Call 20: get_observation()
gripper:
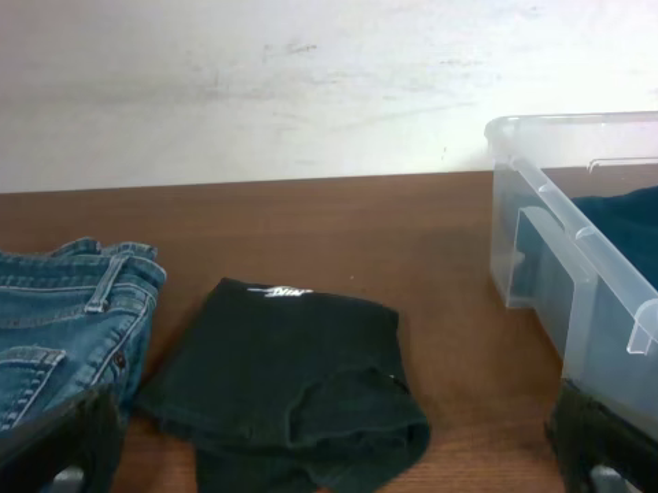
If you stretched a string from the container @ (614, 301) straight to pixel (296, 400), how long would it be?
~7 inches.
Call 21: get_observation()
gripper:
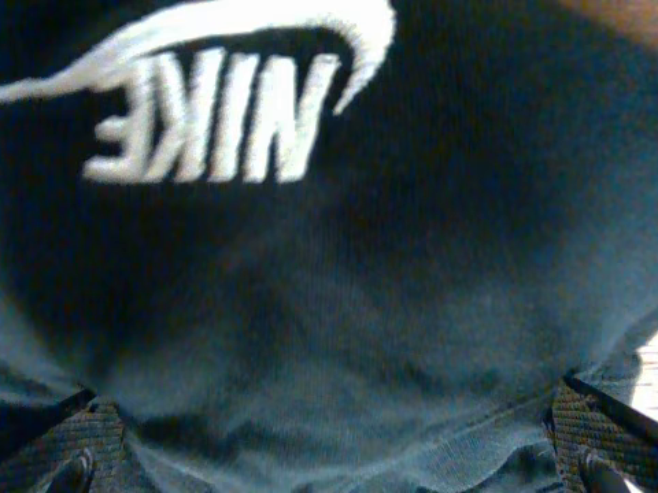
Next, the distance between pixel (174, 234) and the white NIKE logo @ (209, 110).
~1 inch.
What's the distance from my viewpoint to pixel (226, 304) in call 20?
~14 inches.
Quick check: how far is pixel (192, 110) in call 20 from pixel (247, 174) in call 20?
~4 inches.
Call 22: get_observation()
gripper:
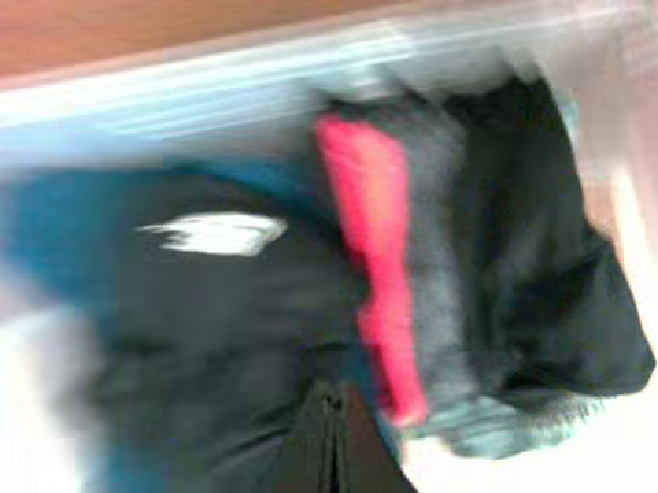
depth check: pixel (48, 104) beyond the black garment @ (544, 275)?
No.
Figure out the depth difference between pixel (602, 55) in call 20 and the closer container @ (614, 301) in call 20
~14 inches.
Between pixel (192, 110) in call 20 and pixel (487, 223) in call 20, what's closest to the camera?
Pixel (487, 223) in call 20.
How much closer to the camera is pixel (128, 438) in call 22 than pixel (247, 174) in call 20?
15 inches.
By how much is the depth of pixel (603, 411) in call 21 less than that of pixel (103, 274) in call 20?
11 inches.
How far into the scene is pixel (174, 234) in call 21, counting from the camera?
~4 inches.
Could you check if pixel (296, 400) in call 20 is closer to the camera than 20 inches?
Yes.
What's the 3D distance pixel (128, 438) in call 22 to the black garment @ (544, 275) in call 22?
~10 inches.
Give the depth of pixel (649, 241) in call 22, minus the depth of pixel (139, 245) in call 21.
8 inches.
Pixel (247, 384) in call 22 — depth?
~9 inches.
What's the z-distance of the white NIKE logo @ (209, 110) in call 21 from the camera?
~3 inches.
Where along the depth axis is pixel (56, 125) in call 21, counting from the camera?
~3 inches.
